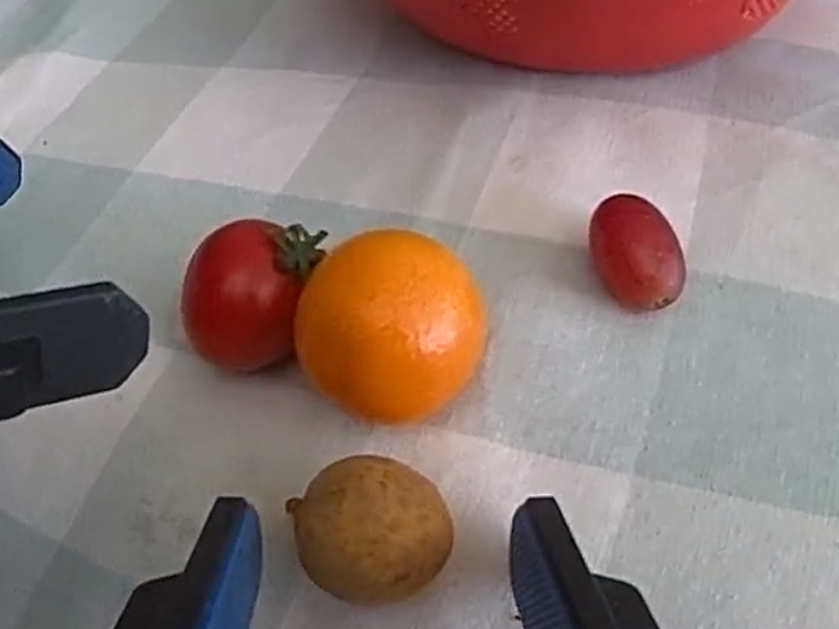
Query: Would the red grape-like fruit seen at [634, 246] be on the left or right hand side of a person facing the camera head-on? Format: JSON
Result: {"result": "left"}
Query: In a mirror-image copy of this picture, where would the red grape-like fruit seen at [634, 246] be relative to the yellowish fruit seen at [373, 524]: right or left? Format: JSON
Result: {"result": "left"}
